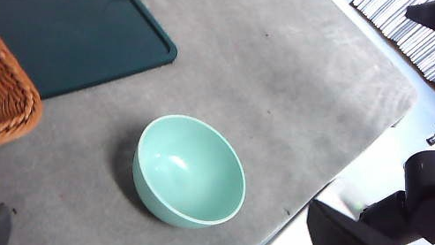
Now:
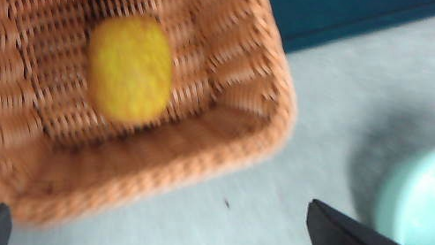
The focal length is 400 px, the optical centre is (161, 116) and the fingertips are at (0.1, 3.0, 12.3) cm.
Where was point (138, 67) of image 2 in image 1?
out of view
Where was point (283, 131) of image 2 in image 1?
[36, 114]
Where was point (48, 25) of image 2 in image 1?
out of view
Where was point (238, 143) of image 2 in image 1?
[1, 126]
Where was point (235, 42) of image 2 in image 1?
out of view
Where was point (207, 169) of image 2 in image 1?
out of view
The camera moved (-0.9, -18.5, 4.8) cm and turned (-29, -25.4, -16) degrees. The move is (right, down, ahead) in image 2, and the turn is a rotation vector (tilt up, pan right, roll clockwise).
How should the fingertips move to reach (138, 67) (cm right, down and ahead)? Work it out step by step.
In image 1: out of view, so can't triangulate
Depth by eye ~ 24.7 cm
Right of the camera = (x - centre x) * depth / focal length = (138 - 161) * 24.7 / 400 = -1.4 cm
Down from the camera = (y - centre y) * depth / focal length = (67 - 116) * 24.7 / 400 = -3.0 cm
Offset = (right, down, depth) - fingertips = (-1.4, -3.0, 24.7) - (0.1, 3.0, 12.3) = (-1.5, -6.0, 12.4) cm
Between the fingers? no
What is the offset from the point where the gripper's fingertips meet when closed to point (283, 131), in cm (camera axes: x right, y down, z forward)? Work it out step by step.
In image 1: (36, 114)
Lens distortion: small
With the camera's turn undone = (36, 114) rotated by (29, 25.4, 16) degrees = (252, -119)
Disparity in y = -119 - 131 = -250 px
Pixels from centre = -119 - 116 = -235 px
Depth = (focal length * move down - pixels from centre * move ahead) / disparity = (400 * (-18.5) - (-235) * 4.8) / (-250) = (-7400 - (-1128)) / (-250) = -6272 / (-250) = 25.1 cm
Right of the camera = (x - centre x) * depth / focal length = (283 - 161) * 25.1 / 400 = 7.7 cm
Down from the camera = (y - centre y) * depth / focal length = (131 - 116) * 25.1 / 400 = 0.9 cm
Offset = (right, down, depth) - fingertips = (7.7, 0.9, 25.1) - (0.1, 3.0, 12.3) = (7.6, -2.1, 12.8) cm
Between the fingers? no
